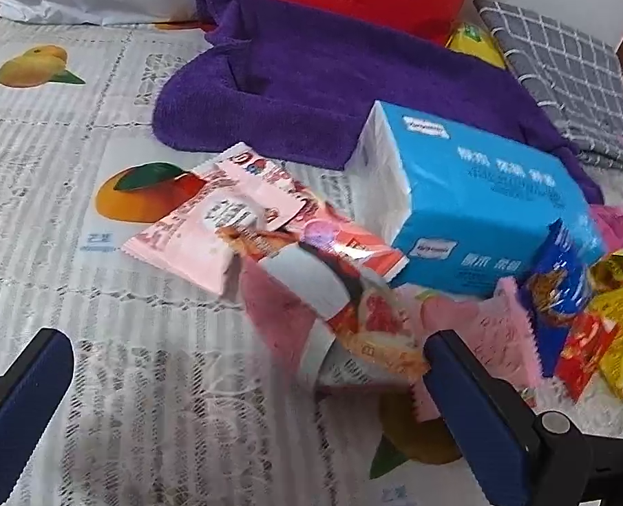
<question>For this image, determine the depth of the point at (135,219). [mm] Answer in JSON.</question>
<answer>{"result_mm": 196}</answer>
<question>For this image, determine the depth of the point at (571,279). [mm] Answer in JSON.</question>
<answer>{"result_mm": 182}</answer>
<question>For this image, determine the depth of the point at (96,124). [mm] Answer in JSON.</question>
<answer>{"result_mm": 228}</answer>
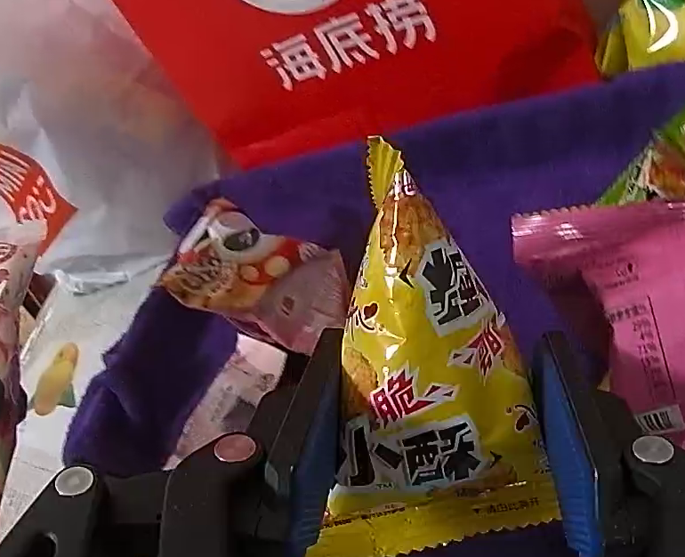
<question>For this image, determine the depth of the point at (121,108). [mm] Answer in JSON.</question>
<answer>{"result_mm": 323}</answer>
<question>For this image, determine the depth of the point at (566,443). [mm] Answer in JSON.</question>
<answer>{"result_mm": 84}</answer>
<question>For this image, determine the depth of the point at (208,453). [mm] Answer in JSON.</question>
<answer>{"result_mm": 84}</answer>
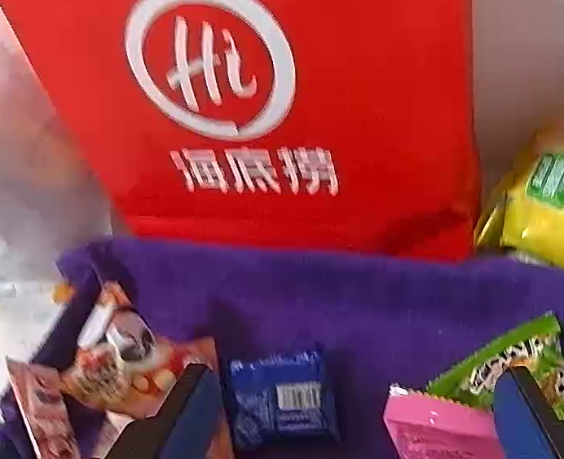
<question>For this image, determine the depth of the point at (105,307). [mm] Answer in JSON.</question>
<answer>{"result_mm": 256}</answer>
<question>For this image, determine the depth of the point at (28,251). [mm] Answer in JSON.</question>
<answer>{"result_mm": 334}</answer>
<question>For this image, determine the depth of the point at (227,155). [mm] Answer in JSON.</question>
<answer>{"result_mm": 256}</answer>
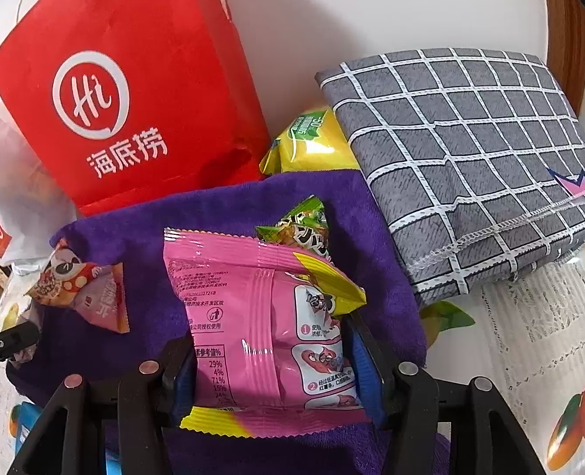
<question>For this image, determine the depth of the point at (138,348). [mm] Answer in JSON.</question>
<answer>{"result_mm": 167}</answer>
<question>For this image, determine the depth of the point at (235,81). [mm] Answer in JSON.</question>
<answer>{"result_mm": 187}</answer>
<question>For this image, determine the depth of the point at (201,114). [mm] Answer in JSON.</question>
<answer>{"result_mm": 180}</answer>
